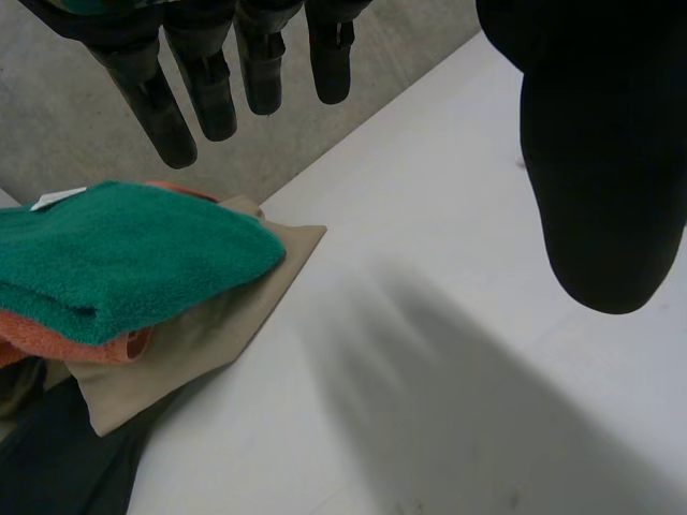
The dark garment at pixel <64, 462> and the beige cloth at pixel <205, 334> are 5 in apart.
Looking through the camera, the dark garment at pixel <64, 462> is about 11 in away.
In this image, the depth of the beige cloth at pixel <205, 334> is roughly 13 in.
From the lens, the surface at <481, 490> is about 7 in away.
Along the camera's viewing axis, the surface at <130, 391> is 12 in out.
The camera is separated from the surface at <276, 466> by 9 in.
